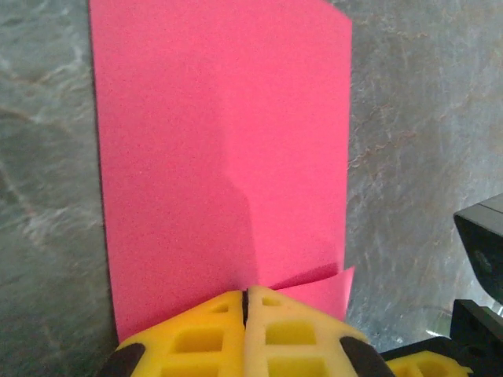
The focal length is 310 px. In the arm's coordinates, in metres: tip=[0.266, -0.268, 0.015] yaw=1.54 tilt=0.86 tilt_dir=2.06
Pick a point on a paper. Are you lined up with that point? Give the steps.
Paper: at (222, 94)
Where the gripper would land if it went straight down: (242, 299)
Gap right in the image ~ -0.007 m
Gap up in the image ~ 0.062 m
Image right, in the arm's axes = (cos(yaw), sin(yaw)) = (cos(1.54), sin(1.54)) = (0.031, 1.000)
Image up, in the arm's axes = (-sin(yaw), cos(yaw)) = (-1.000, 0.031)
Move = gap right * image right + gap up * image up = -0.007 * (0.031, 1.000) + 0.062 * (-1.000, 0.031) = (-0.062, -0.005) m
Goal = tip + move = (0.266, -0.268) + (-0.062, -0.005) = (0.204, -0.273) m
Length of the move = sqrt((-0.062)**2 + (-0.005)**2) = 0.062 m
Lined up (within 0.02 m)? 0.062 >= 0.02, so no
